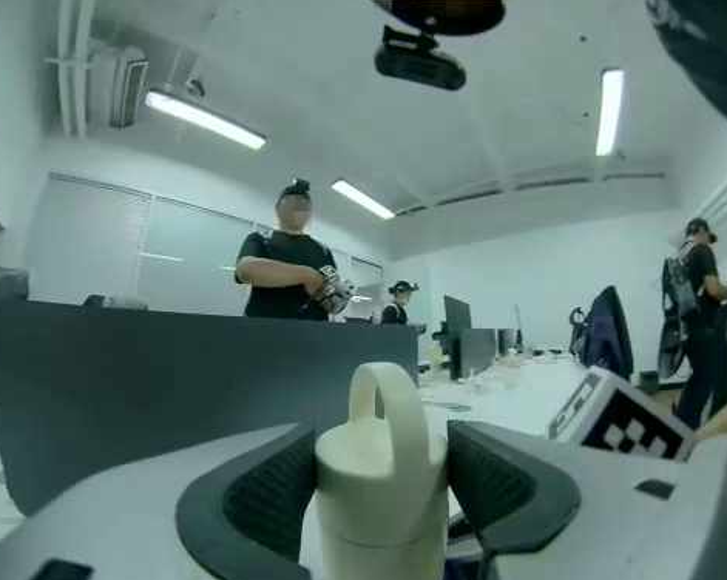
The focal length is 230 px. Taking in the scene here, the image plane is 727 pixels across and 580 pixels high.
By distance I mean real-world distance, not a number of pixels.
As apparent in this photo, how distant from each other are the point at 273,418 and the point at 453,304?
127.0 centimetres

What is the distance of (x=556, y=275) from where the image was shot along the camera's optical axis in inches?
107.36

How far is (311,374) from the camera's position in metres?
0.37

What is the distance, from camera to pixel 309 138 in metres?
2.81

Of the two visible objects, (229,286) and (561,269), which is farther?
(561,269)

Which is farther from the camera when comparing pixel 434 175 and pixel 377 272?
pixel 377 272

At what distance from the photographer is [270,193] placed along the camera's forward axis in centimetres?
279.2

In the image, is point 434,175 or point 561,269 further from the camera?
point 434,175

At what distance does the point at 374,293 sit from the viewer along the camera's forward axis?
419.5cm

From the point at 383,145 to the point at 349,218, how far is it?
130.9 centimetres

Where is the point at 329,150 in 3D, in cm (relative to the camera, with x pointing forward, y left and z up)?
(305.8, 48.9, 198.0)

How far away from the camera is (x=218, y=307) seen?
2194mm

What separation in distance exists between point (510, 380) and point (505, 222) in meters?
3.32

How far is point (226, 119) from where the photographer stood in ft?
5.36

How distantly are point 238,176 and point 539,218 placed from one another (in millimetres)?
4190

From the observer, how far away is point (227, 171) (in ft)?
7.82

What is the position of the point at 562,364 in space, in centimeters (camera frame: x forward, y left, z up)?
(106.2, -118.4, -42.4)

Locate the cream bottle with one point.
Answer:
(375, 540)
